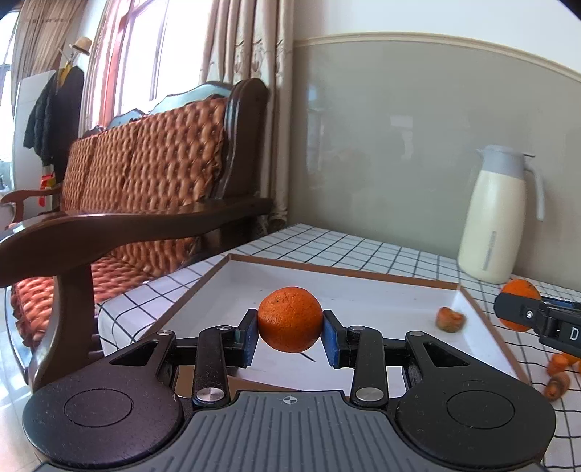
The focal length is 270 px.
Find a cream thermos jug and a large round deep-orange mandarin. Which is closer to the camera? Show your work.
Cream thermos jug: pixel (495, 220), depth ≈ 40.2 cm
Large round deep-orange mandarin: pixel (289, 315), depth ≈ 13.0 cm
Comparison: 13.0 < 40.2
Answer: large round deep-orange mandarin
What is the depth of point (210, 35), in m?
0.659
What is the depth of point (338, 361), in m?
0.099
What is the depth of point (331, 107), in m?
0.648
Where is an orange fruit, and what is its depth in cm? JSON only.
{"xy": [521, 287], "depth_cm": 14.3}
